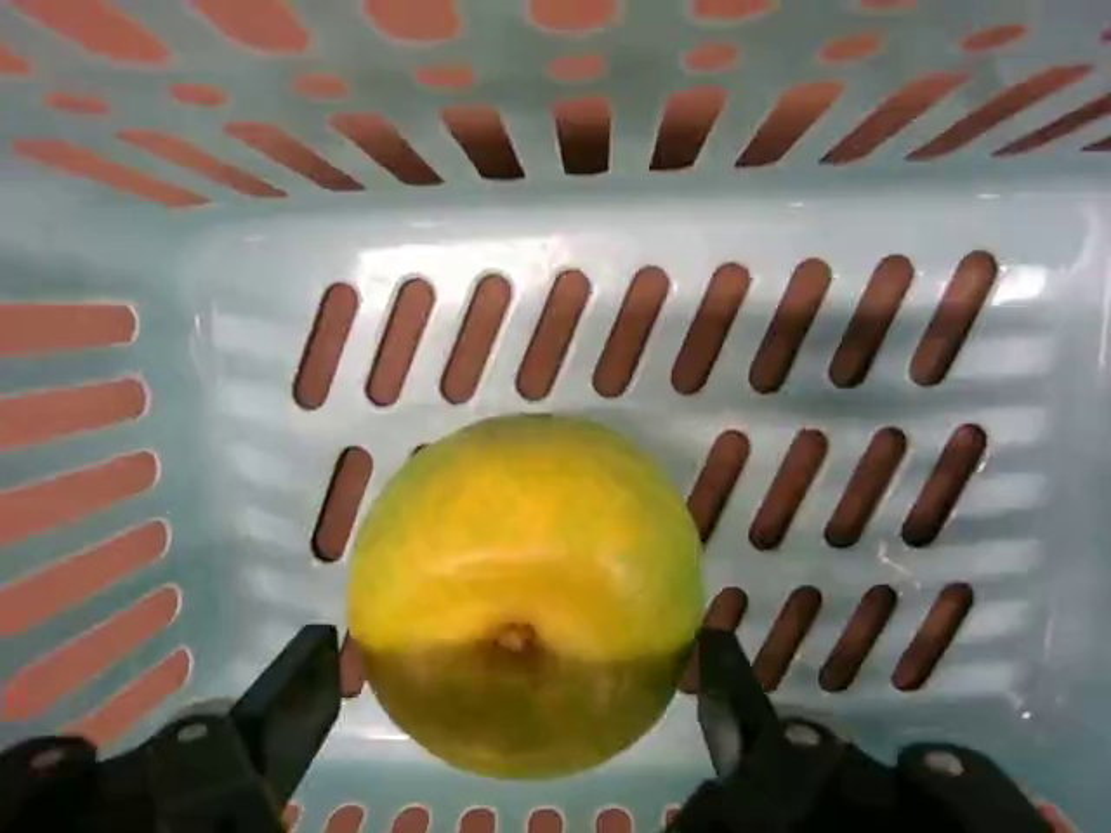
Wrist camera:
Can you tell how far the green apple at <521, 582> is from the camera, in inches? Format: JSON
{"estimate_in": 4.9}
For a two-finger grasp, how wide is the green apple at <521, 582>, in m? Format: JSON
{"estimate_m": 0.074}
